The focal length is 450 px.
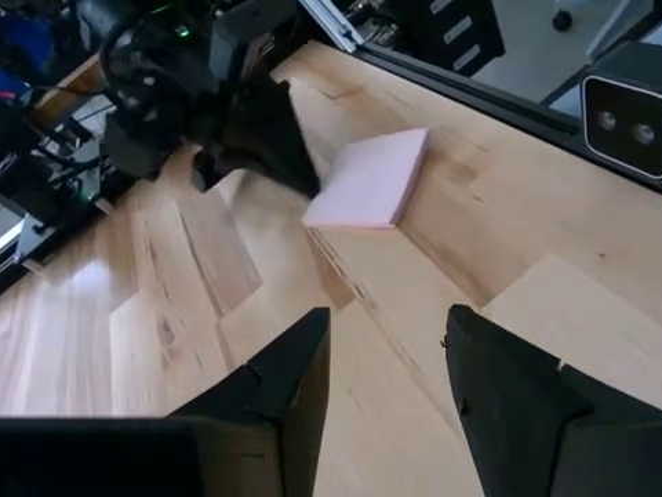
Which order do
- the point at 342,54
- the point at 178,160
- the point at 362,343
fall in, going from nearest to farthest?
1. the point at 362,343
2. the point at 342,54
3. the point at 178,160

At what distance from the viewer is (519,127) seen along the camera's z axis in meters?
0.273

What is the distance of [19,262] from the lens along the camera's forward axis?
0.530 m

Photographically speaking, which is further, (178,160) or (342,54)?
(178,160)

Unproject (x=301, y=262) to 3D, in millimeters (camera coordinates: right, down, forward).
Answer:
(-20, 10, 303)

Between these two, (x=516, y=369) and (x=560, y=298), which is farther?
(x=560, y=298)

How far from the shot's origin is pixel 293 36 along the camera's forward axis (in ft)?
1.752

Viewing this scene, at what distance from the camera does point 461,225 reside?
0.819 feet

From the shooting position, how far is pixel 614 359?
0.169 metres

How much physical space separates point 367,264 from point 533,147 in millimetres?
119

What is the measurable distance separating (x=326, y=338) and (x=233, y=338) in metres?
0.215

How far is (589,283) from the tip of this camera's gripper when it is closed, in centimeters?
12.9

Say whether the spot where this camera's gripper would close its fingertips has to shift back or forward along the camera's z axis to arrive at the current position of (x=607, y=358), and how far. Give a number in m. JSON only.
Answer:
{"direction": "forward", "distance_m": 0.062}

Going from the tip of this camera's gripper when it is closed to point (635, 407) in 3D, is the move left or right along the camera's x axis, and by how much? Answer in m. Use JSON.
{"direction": "right", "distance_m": 0.026}

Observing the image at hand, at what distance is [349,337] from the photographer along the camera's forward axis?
0.800 ft

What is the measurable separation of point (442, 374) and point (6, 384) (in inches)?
16.04

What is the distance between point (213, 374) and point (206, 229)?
0.495 ft

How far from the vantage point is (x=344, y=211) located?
30.4cm

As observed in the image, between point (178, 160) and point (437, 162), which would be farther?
point (178, 160)

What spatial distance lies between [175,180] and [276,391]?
46.9 centimetres

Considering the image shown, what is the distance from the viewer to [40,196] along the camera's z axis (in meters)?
0.530

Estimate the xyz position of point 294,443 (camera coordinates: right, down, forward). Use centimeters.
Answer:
(-0.5, 2.9, 6.6)

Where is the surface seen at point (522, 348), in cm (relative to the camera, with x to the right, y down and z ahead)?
(3.5, 1.8, 8.0)

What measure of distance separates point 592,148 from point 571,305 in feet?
0.272

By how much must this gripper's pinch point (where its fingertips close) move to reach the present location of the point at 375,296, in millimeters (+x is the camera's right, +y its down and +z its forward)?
(9, 7, 143)

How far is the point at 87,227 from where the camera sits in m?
0.544

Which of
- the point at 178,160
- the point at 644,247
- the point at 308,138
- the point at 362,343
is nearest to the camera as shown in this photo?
the point at 644,247
